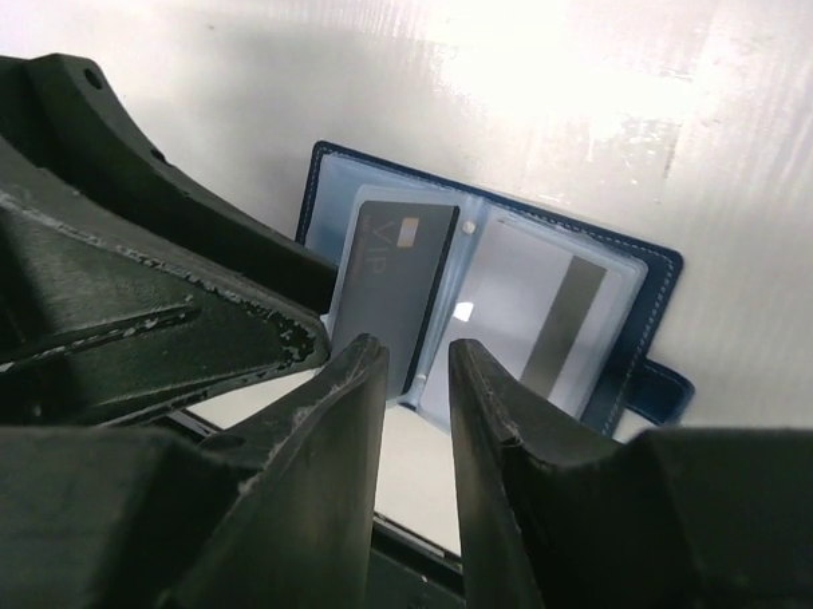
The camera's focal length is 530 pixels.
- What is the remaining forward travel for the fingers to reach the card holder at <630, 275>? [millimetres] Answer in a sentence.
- Depth-wise, along the approach, the card holder at <630, 275> lies in front of the fingers by 36 millimetres.
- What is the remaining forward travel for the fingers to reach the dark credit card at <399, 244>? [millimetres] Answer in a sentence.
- Depth-wise, along the approach, the dark credit card at <399, 244> lies in front of the fingers by 51 millimetres.
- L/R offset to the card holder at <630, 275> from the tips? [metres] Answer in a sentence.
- The side-to-side move that centers the gripper on the card holder at <630, 275> is 0.072 metres to the right.
